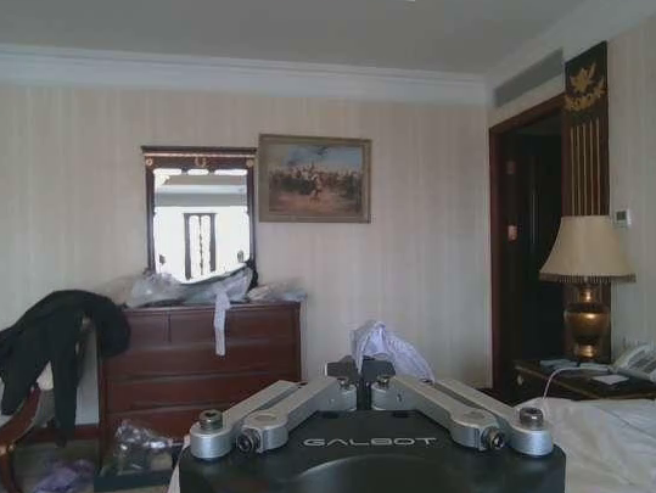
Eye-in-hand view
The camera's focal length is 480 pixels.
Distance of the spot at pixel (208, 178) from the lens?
~3.26 m
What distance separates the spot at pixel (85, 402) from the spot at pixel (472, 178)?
~3.13 m
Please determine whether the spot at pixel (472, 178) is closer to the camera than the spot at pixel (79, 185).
No
